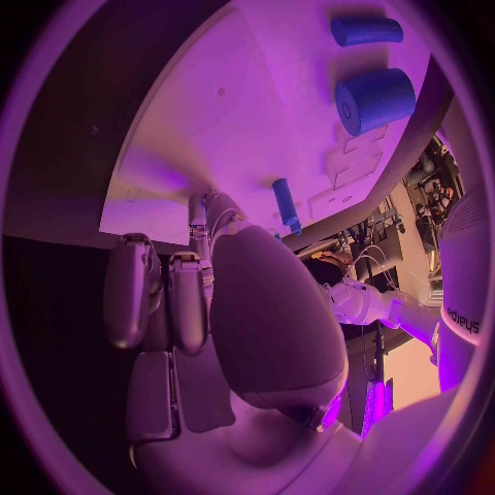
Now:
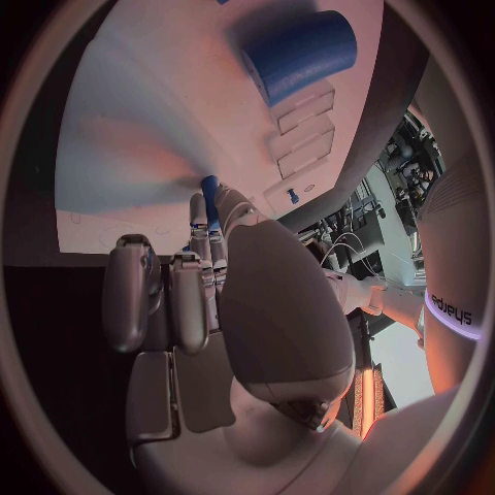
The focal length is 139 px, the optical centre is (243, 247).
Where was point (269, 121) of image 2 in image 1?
[335, 140]
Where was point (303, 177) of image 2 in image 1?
[345, 189]
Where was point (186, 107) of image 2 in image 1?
[282, 113]
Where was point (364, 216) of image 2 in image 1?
[385, 229]
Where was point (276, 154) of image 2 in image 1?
[336, 168]
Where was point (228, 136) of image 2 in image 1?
[303, 146]
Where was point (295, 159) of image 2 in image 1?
[348, 174]
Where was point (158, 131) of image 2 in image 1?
[252, 126]
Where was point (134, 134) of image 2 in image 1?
[230, 122]
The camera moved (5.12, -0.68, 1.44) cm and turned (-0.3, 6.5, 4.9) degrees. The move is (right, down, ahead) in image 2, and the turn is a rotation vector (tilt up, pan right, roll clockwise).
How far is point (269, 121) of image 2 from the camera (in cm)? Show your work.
Match in image 1: (335, 140)
Lens distortion: too large to triangulate
Depth: about 10.3 cm
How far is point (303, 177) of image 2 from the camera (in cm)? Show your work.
Match in image 1: (345, 189)
Lens distortion: too large to triangulate
Depth: about 19.5 cm
